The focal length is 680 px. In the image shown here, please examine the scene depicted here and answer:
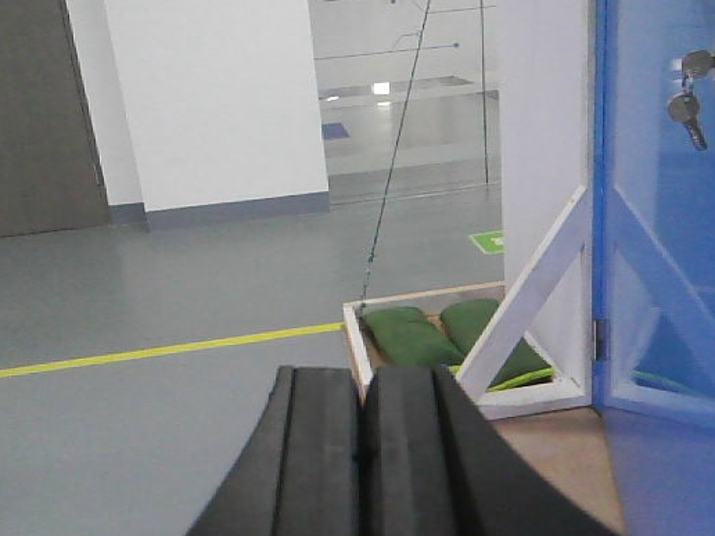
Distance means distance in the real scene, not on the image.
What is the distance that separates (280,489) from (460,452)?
0.02 metres

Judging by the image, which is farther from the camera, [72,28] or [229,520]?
[72,28]

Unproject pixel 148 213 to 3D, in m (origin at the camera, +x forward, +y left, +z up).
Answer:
(3.641, 1.105, 0.288)

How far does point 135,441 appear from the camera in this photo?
1.83 metres

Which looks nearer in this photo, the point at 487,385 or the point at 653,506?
the point at 653,506

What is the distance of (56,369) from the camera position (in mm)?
2274

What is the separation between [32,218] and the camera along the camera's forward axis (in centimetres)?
383.0

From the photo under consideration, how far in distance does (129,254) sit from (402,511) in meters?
3.44

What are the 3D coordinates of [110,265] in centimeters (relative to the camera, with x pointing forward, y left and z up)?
(321.3, 115.0, 1.5)

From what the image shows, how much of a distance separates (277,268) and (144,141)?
112.9 cm

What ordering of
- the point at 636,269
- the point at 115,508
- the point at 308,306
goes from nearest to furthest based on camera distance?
the point at 636,269 < the point at 115,508 < the point at 308,306

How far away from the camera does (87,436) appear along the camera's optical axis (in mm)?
1878

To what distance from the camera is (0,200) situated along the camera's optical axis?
378.1 centimetres

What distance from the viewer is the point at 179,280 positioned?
293.1 cm

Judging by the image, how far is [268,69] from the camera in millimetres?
3442

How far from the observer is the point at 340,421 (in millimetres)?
99

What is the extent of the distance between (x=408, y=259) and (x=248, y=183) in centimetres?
114.4

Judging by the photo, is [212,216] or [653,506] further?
[212,216]

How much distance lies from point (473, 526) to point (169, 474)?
1738 mm

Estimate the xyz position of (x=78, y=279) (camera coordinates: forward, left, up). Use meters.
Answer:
(3.074, 1.238, -0.047)

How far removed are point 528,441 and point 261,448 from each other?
163.5cm

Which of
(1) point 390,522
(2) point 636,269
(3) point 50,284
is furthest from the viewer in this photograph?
(3) point 50,284

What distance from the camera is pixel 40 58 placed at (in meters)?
3.54
